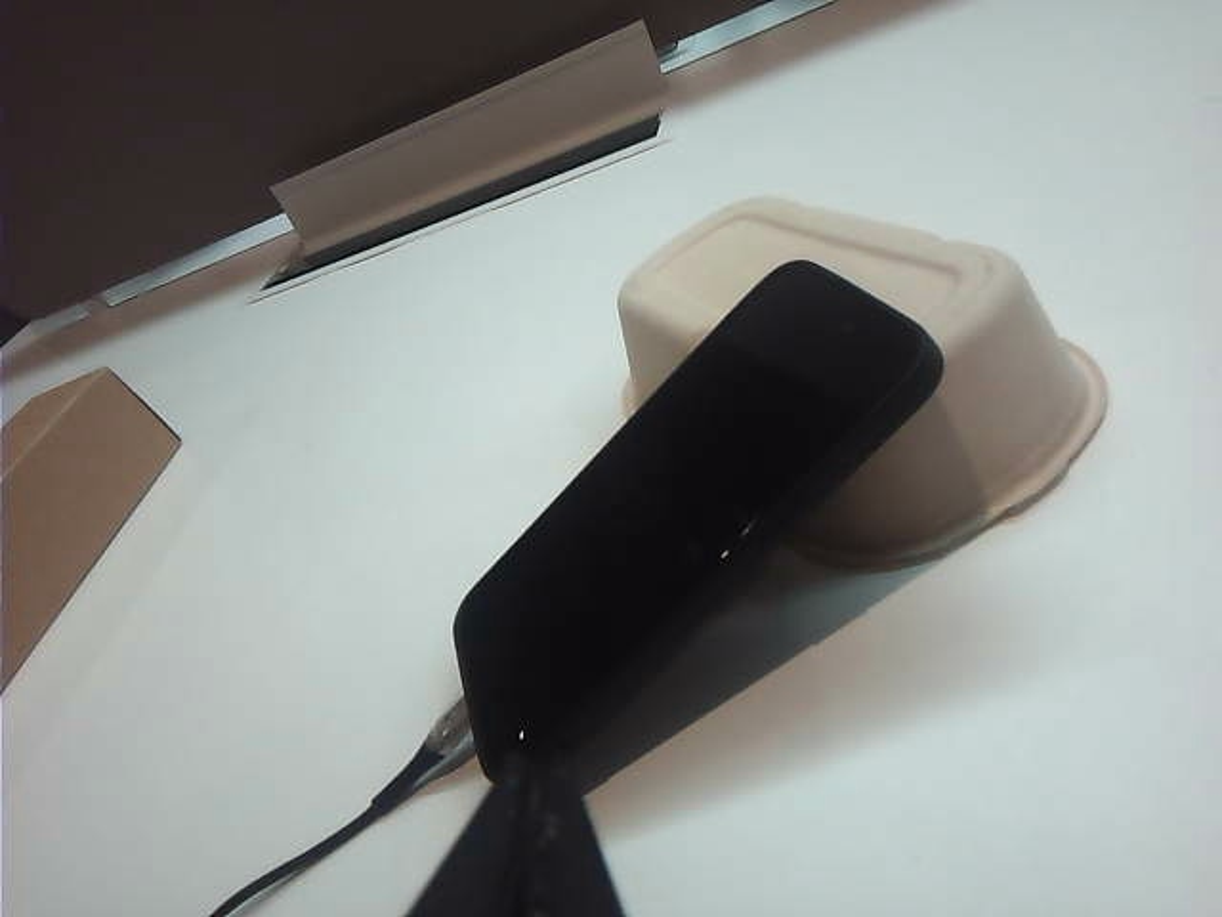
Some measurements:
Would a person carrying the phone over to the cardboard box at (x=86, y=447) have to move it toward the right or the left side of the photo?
left
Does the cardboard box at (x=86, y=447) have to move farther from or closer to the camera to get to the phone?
closer
